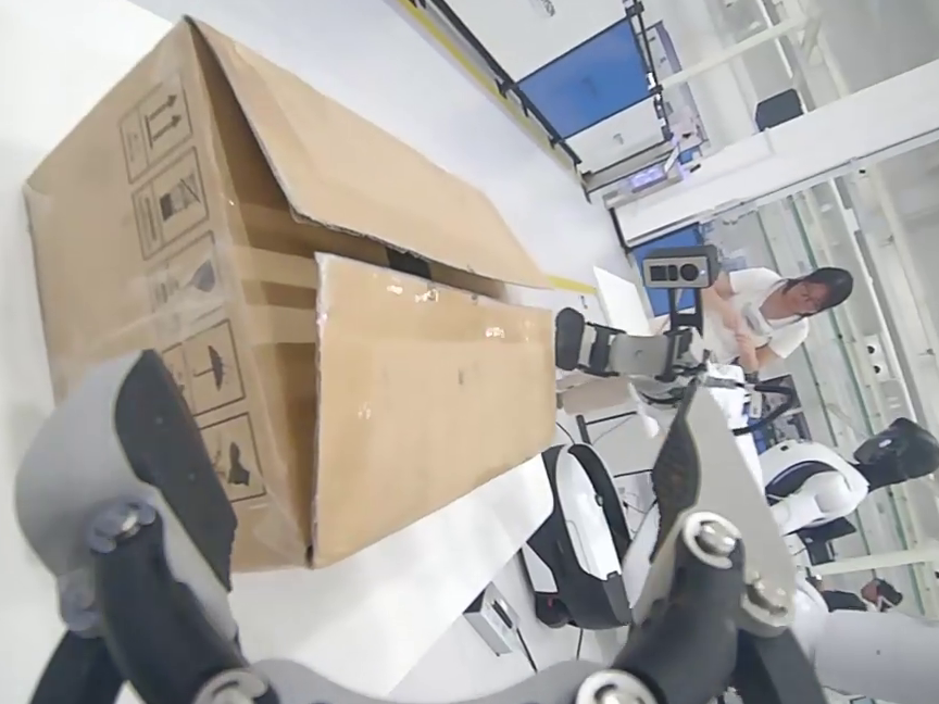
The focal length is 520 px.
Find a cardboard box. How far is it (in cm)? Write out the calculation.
Position in the image: (416, 378)
Opposite edges: (85, 121), (473, 488)
Size in the image = sqrt((473 - 85)^2 + (488 - 121)^2) = 534 px
Real size ≈ 28.7 cm
Distance from the camera = focal length * real size / size in the image = 520 * 28.7 / 534 = 27.9 cm
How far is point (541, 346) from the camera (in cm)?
43.4
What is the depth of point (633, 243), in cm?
620.3
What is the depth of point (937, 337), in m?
5.013
